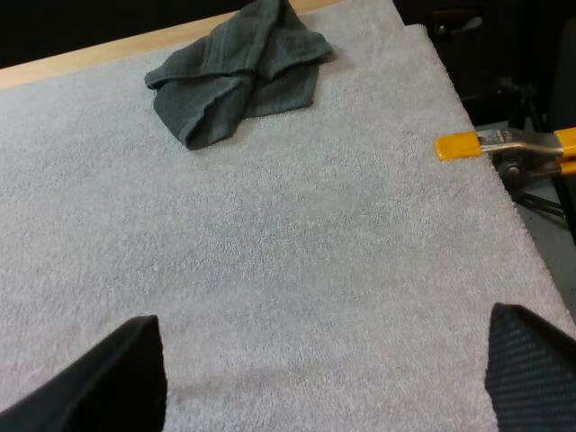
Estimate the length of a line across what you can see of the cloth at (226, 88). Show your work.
True span: about 19.0 cm
Edges: (168, 127), (312, 32)
Span in pixels = sqrt((312 - 168)^2 + (127 - 32)^2) = 173 px
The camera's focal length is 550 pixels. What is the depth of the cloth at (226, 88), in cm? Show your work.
Depth = focal length * true span / span in pixels = 550 * 19.0 / 173 = 60.4 cm
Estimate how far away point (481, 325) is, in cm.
36.0
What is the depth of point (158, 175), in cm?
51.8
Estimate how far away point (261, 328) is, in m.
0.39
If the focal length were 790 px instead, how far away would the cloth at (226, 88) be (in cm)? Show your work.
Depth = focal length * true span / span in pixels = 790 * 19.0 / 173 = 86.8 cm
